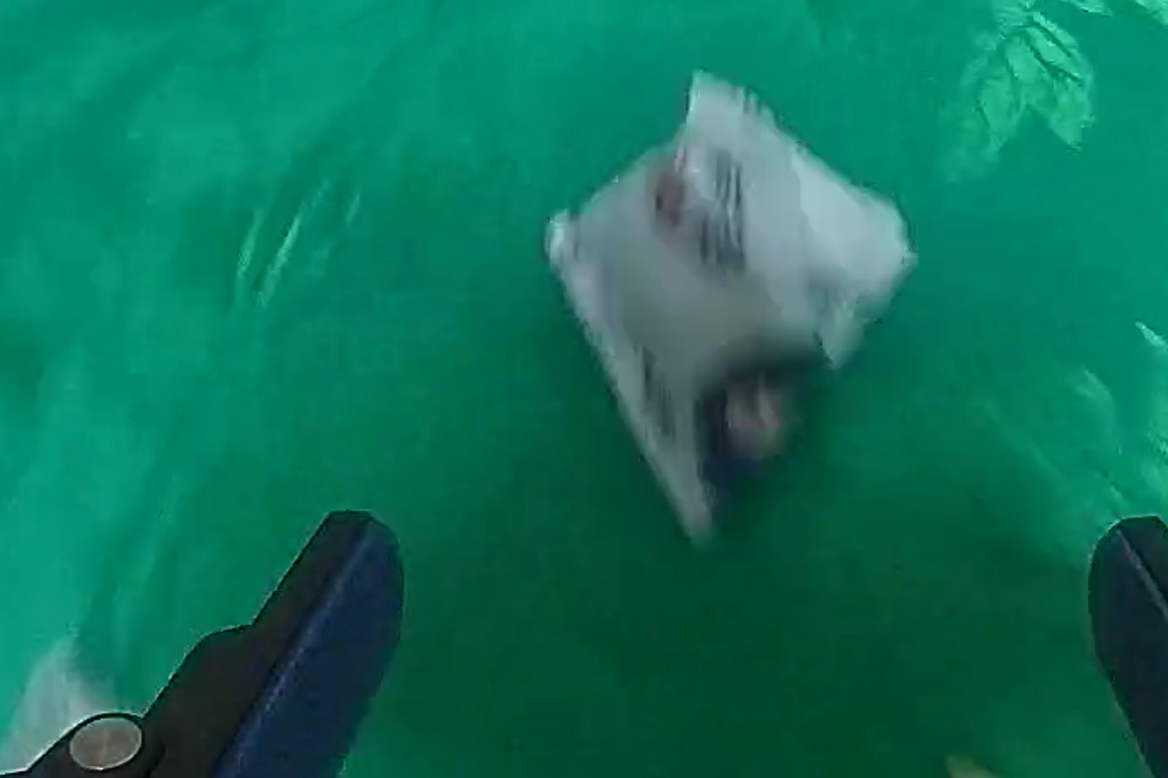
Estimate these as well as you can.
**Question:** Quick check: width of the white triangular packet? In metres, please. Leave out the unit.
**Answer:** 0.048

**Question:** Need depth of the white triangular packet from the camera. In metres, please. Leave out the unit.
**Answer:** 0.161

